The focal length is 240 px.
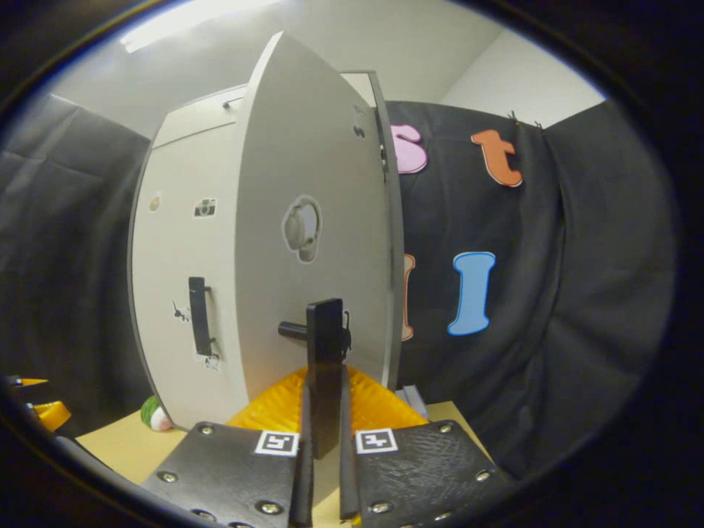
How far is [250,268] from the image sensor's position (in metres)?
0.137

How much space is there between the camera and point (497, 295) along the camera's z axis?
0.673m

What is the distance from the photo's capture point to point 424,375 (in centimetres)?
72.8

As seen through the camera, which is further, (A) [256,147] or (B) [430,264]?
(B) [430,264]

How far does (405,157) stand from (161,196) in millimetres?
695

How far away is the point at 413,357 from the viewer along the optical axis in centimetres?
72.1

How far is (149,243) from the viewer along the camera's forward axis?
326mm

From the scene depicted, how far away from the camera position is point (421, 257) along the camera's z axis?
69.1cm

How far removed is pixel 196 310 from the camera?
0.296m

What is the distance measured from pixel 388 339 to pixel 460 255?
1.570 ft

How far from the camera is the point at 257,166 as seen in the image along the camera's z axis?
0.141m

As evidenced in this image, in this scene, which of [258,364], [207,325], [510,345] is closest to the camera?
[258,364]

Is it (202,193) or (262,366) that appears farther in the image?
(202,193)

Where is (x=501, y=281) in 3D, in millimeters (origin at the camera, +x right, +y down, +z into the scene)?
(500, 63, 669)

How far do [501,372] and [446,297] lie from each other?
1.563 ft

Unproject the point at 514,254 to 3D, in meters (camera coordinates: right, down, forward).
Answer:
(0.552, -0.038, 0.658)

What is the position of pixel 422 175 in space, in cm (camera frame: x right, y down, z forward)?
(23.0, -31.9, 68.4)

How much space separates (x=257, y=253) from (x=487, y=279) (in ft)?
2.406

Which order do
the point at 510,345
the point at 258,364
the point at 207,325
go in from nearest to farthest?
the point at 258,364 → the point at 207,325 → the point at 510,345

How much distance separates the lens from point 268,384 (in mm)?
132

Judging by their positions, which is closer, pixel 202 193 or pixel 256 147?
pixel 256 147

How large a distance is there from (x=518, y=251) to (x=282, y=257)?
799mm

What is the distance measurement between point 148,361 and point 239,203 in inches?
20.24
